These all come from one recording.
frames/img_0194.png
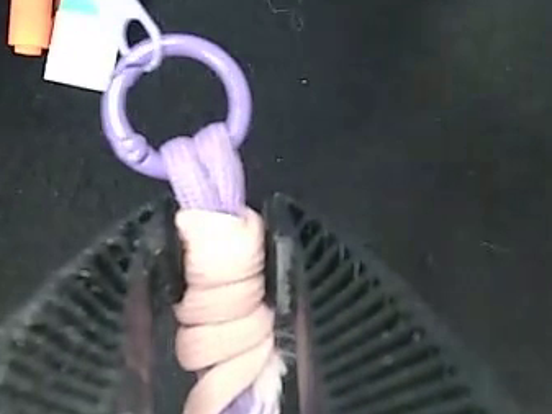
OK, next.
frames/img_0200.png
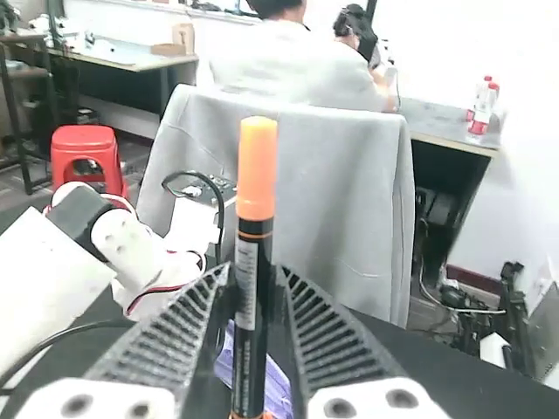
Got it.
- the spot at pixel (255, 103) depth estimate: 694 mm.
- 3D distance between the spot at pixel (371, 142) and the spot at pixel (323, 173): 99 mm.
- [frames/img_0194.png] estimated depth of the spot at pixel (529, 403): 278 mm.
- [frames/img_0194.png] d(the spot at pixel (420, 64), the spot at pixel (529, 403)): 128 mm.
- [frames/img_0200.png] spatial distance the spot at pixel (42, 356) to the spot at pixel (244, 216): 483 mm.
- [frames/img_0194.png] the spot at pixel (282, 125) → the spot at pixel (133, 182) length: 52 mm.
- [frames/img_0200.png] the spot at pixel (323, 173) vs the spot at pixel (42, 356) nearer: The spot at pixel (42, 356).
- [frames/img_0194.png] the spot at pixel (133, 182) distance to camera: 241 mm.
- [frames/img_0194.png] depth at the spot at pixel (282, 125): 247 mm.
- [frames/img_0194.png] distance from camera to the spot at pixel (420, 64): 254 mm.
